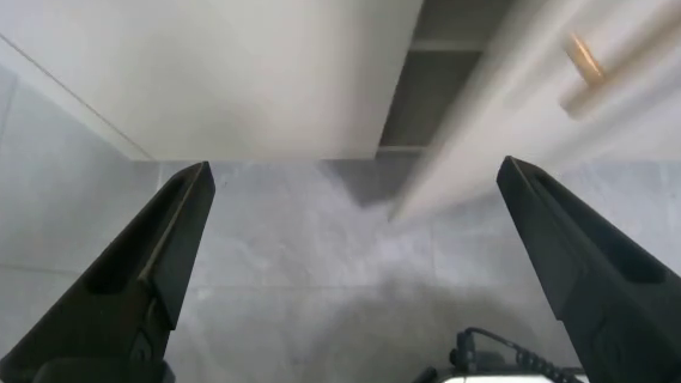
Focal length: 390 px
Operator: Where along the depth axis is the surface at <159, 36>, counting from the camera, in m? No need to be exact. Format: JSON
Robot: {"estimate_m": 0.34}
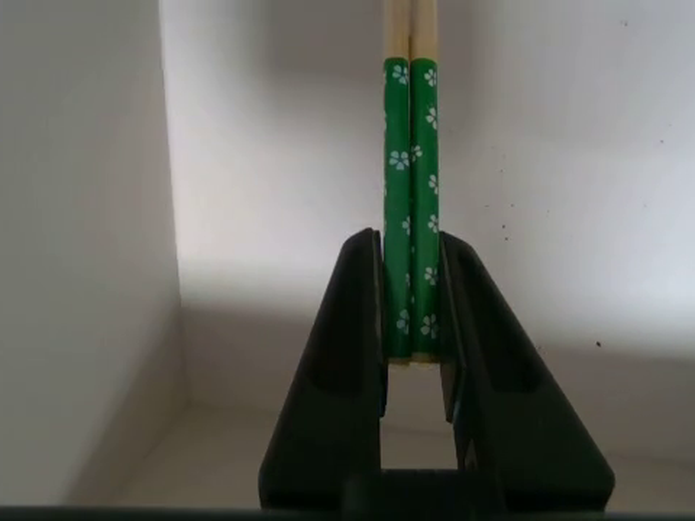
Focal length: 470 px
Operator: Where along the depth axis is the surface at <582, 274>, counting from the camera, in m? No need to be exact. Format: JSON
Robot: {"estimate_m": 0.21}
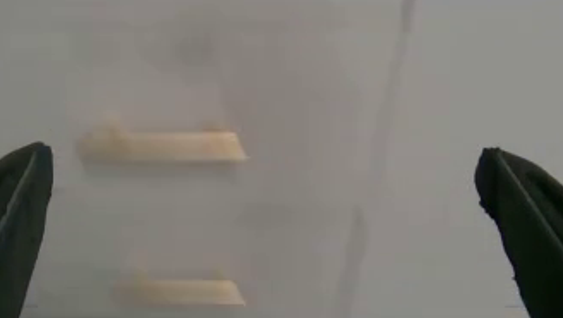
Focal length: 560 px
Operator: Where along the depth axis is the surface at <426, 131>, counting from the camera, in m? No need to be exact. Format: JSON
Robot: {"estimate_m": 0.56}
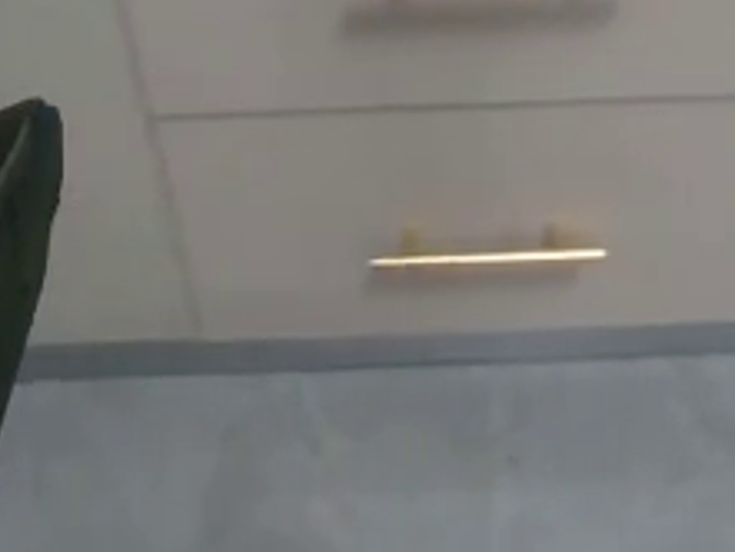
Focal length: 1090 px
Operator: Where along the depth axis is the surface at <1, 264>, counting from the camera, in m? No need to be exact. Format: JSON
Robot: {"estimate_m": 0.11}
